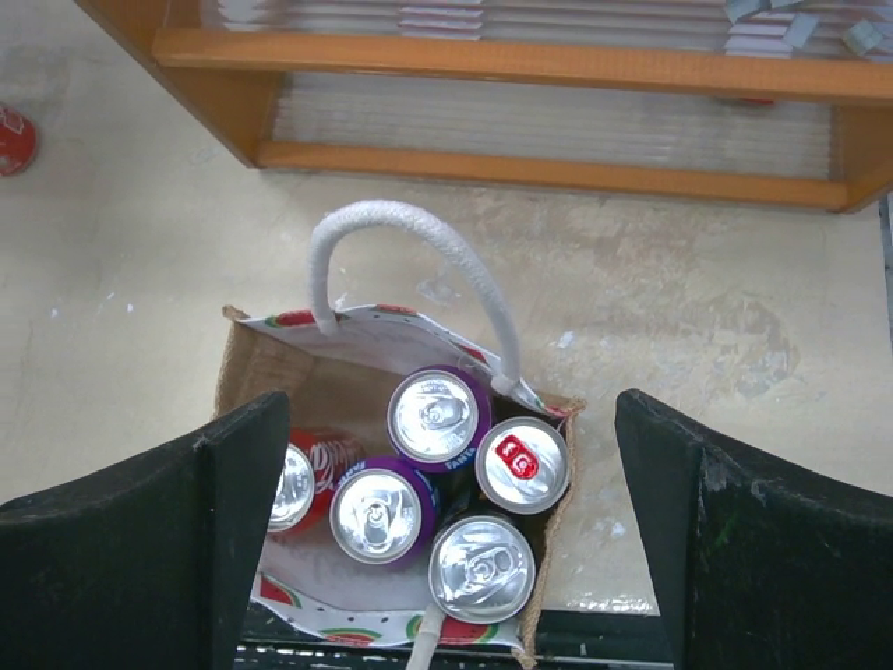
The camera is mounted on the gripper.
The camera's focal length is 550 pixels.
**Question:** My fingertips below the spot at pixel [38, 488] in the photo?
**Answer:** no

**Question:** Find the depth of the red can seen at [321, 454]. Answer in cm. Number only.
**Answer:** 33.7

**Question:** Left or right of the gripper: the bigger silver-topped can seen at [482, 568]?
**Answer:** right

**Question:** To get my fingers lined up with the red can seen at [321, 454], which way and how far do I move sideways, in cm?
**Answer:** left: 8.1

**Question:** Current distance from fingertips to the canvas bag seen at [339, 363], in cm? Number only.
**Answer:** 31.0

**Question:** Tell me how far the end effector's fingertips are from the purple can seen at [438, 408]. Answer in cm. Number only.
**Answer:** 17.3

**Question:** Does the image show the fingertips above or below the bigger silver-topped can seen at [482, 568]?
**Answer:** above

